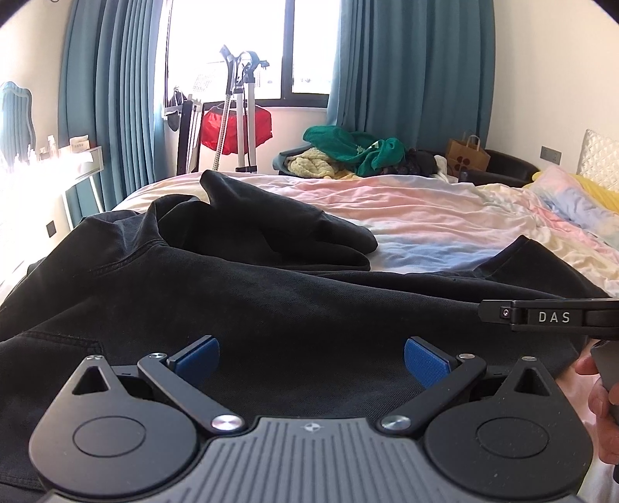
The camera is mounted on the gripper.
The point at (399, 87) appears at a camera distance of 5 feet.
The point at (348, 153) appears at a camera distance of 5 feet.
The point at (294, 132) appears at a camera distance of 6 feet.
